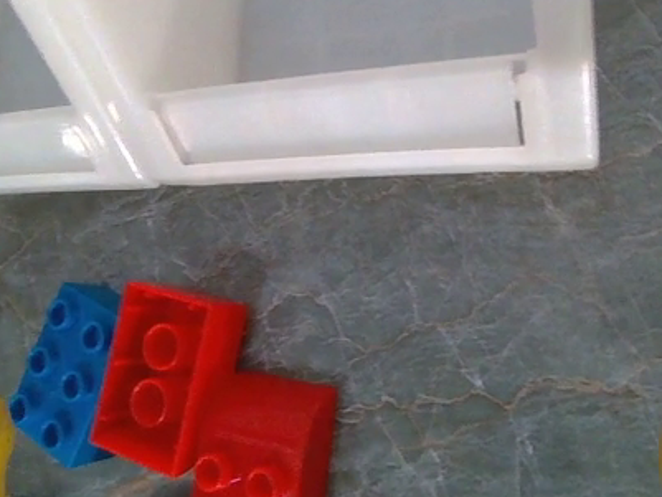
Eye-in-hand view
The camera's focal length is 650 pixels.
| approach-axis distance from fingertips to the red brick seen at (172, 372) | 7.4 cm |
| the red brick seen at (172, 372) left-right offset relative to the gripper | 4.7 cm to the left |
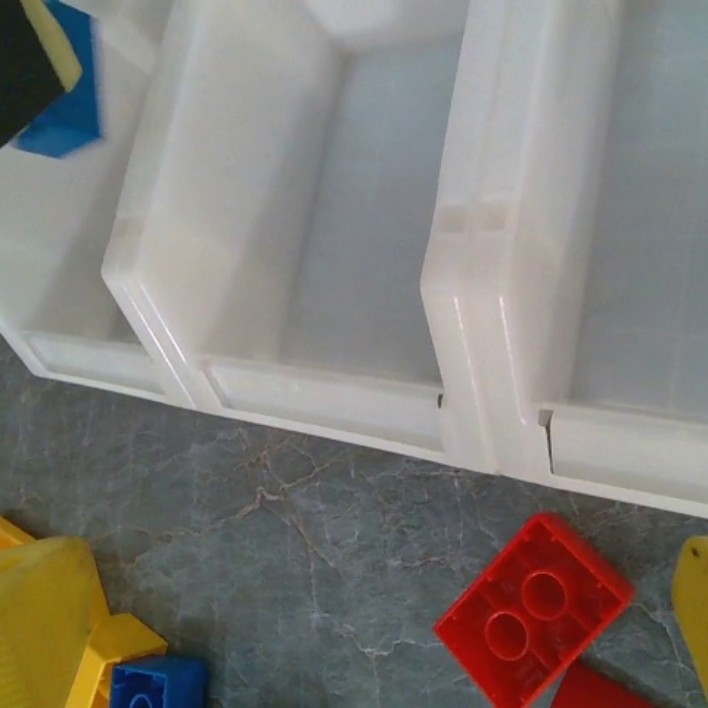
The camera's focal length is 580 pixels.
| approach-axis distance from fingertips to the red brick | 4.3 cm |
| the red brick left-right offset relative to the gripper | 4.1 cm to the right |
